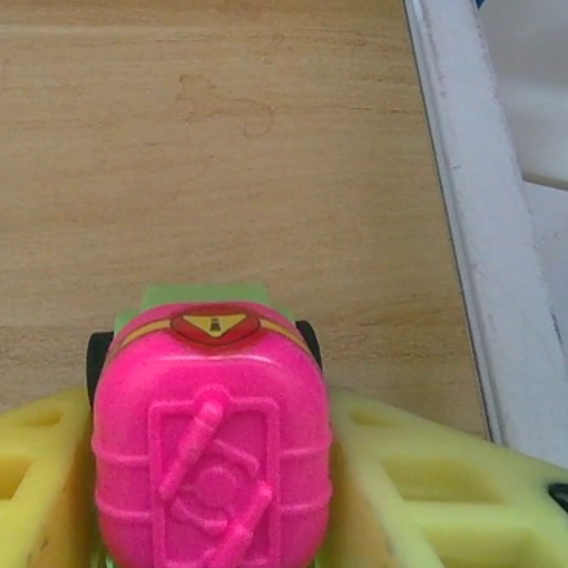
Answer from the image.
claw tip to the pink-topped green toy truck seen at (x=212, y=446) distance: 3.3 cm
